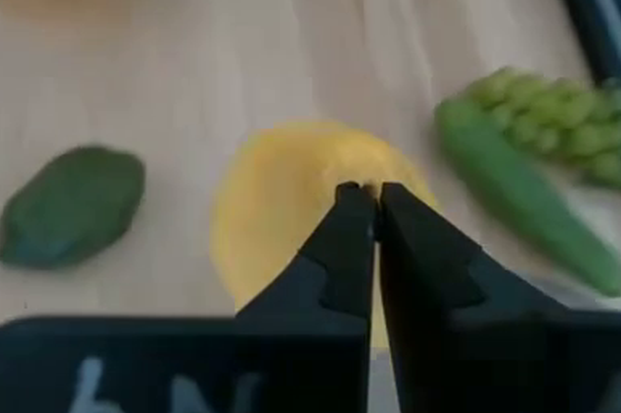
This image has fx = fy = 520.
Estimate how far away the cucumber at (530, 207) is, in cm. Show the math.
True span: about 16.8 cm
Opposite edges: (437, 108), (614, 297)
Span in the image = sqrt((614 - 437)^2 + (297 - 108)^2) = 259 px
Depth = focal length * true span / span in the image = 520 * 16.8 / 259 = 33.7 cm
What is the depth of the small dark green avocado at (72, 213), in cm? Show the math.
True span: about 4.5 cm
Opposite edges: (37, 175), (103, 248)
Span in the image = sqrt((103 - 37)^2 + (248 - 175)^2) = 98 px
Depth = focal length * true span / span in the image = 520 * 4.5 / 98 = 23.9 cm
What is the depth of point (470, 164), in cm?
32.6
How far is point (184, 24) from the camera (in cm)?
33.3
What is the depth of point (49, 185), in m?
0.24
